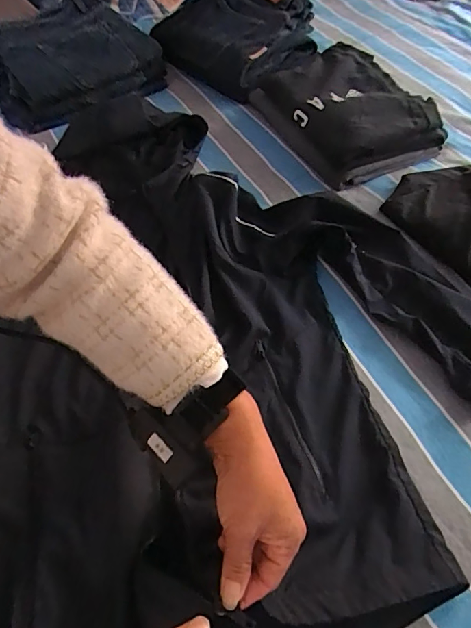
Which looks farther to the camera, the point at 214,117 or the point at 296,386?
the point at 214,117

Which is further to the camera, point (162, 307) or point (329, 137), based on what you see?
point (329, 137)

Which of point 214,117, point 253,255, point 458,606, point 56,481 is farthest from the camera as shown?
point 214,117

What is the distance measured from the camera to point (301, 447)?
1.626 ft

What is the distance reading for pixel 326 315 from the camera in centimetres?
59.9

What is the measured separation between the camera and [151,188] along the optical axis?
73.4cm

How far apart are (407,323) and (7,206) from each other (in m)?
0.495

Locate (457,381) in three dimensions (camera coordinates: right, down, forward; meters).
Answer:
(0.277, 0.084, 0.535)

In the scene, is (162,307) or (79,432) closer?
(162,307)

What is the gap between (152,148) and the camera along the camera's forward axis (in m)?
0.783

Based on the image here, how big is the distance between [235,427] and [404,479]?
0.822ft

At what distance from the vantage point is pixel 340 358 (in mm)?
563

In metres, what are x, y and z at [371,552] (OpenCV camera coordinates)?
(0.134, 0.234, 0.421)

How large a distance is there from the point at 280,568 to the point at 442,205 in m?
0.579

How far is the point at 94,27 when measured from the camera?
88.6 centimetres

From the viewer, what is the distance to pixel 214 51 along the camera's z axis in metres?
0.868

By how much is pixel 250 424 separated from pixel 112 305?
141 millimetres

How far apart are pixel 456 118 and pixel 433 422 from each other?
0.631 meters

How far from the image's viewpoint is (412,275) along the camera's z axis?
615 millimetres

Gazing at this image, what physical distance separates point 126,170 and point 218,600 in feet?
2.213

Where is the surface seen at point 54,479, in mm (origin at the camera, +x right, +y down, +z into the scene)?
(-198, 181, 473)

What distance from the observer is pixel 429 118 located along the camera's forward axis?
0.737m

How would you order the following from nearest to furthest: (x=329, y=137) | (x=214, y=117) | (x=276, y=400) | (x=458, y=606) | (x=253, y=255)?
(x=458, y=606), (x=276, y=400), (x=253, y=255), (x=329, y=137), (x=214, y=117)
